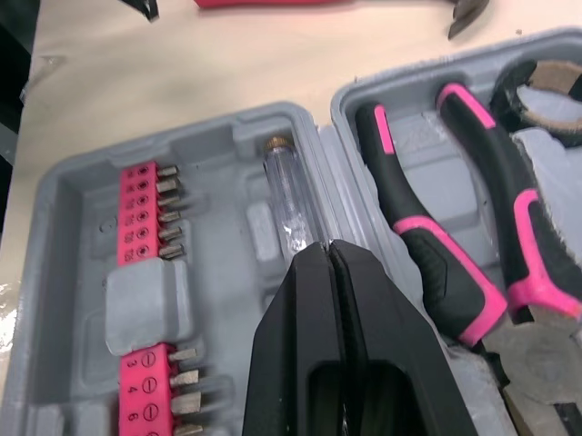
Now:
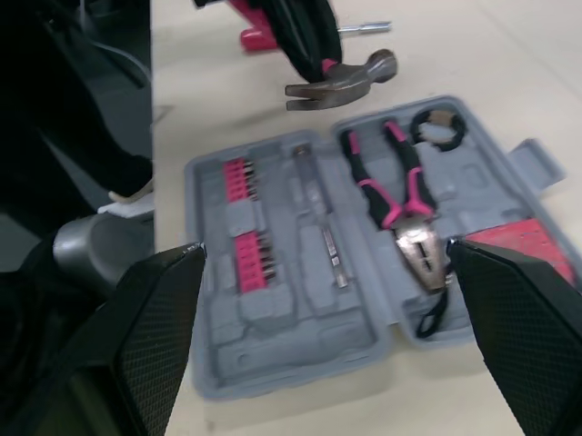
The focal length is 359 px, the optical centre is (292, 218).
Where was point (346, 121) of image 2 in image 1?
[364, 83]
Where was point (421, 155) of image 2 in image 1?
[532, 159]
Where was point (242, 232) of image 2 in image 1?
[137, 346]
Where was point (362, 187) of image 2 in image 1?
[405, 235]
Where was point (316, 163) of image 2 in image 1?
[306, 173]
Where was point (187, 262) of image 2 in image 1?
on the gripper
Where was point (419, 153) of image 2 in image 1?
[529, 155]
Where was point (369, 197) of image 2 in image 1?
[421, 261]
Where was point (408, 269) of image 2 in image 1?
out of view
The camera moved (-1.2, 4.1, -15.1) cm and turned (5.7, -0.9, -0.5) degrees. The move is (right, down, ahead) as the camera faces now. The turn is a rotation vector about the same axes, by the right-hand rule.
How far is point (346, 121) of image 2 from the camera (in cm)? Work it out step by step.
In image 1: (364, 83)
Lens distortion: small
With the camera's turn undone = (364, 83) rotated by (-5.7, 0.9, 0.5) degrees = (369, 123)
Disparity in x = 369 - 346 = 23 px
Pixels from centre = 369 - 292 = 77 px
Depth = (focal length * move right - pixels from centre * move ahead) / disparity = (359 * (-1.2) - 77 * (-15.1)) / 23 = (-430.8 - (-1162.7)) / 23 = 731.9 / 23 = 31.8 cm
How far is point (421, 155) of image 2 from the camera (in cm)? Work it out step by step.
In image 1: (532, 159)
Lens distortion: small
With the camera's turn undone = (532, 159) rotated by (-5.7, 0.9, 0.5) degrees = (538, 197)
Disparity in x = 538 - 421 = 117 px
Pixels from centre = 538 - 292 = 246 px
Depth = (focal length * move right - pixels from centre * move ahead) / disparity = (359 * (-1.2) - 246 * (-15.1)) / 117 = (-430.8 - (-3714.6)) / 117 = 3283.8 / 117 = 28.1 cm
